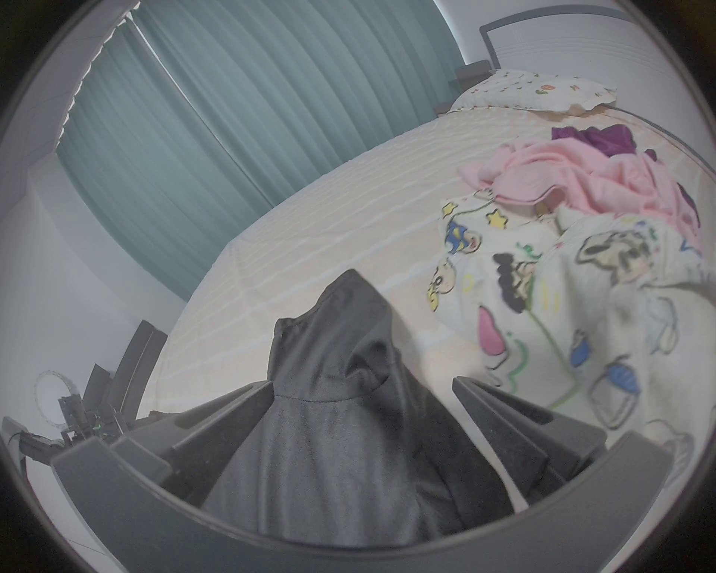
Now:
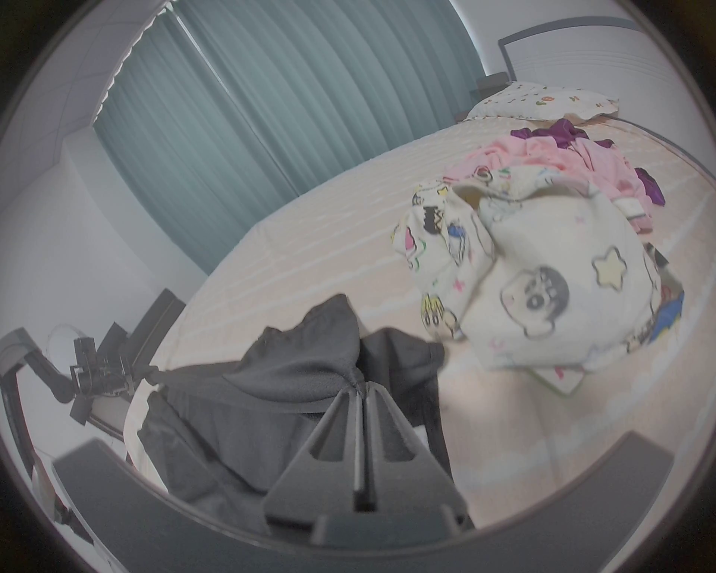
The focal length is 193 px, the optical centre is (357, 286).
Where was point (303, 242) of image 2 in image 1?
[283, 282]
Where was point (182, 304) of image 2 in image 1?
[164, 336]
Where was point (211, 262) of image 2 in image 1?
[188, 287]
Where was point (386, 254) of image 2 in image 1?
[421, 324]
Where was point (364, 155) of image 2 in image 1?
[342, 157]
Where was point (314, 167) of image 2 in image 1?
[289, 175]
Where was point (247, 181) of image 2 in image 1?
[216, 196]
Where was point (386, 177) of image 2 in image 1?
[379, 183]
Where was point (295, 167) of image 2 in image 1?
[268, 176]
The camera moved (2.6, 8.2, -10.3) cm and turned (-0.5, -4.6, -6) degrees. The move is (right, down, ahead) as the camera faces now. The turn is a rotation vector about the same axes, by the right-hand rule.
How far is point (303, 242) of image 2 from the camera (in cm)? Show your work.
In image 1: (283, 282)
Lens distortion: small
Without the rotation = (283, 282) rotated by (0.5, 4.6, 6) degrees = (301, 274)
Shift in y = 274 - 242 = 32 px
Pixels from centre = 274 - 286 = -12 px
Depth = (focal length × move down - pixels from centre × move ahead) / shift = (193 × 8.2 - (-12) × (-10.3)) / 32 = (1582.6 - 123.6) / 32 = 1459 / 32 = 45.6 cm
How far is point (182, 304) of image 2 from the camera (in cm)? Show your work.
In image 1: (164, 336)
Lens distortion: too large to triangulate
Depth by eye ≈ 166.6 cm
